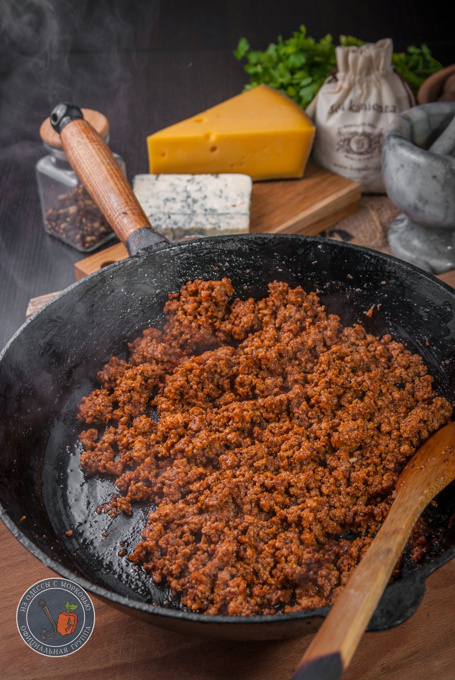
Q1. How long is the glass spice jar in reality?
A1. roughly 11.0 cm

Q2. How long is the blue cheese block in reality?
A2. roughly 8.8 cm

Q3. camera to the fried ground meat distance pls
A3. roughly 54.2 cm

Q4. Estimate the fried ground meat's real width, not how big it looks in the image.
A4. roughly 22.0 cm

